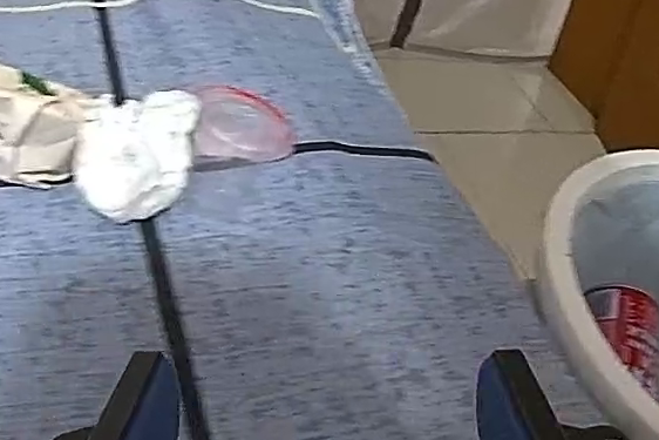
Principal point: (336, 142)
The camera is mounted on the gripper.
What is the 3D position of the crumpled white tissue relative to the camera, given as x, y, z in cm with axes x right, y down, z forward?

(-7.2, -0.8, 25.9)

